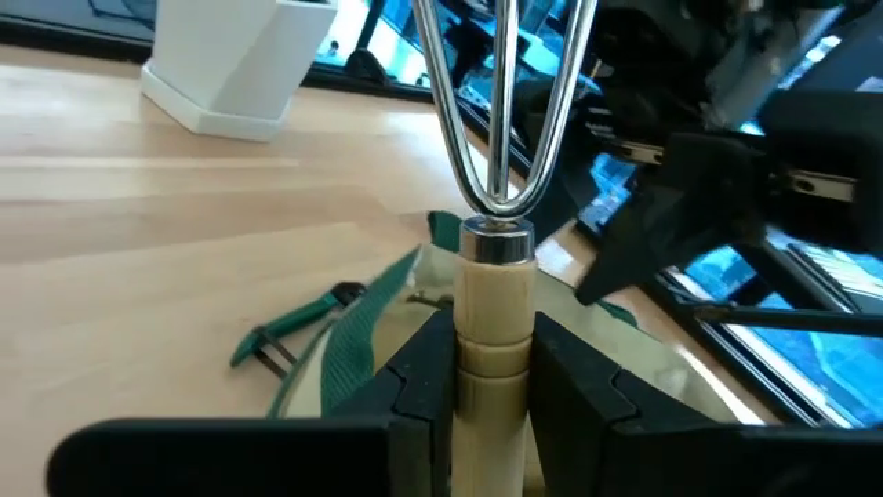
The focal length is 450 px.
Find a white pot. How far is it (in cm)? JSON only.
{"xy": [228, 62], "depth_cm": 36.0}
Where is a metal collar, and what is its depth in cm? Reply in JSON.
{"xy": [494, 242], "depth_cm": 8.6}
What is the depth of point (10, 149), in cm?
28.9
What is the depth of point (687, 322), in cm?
57.9
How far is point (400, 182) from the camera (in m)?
0.509
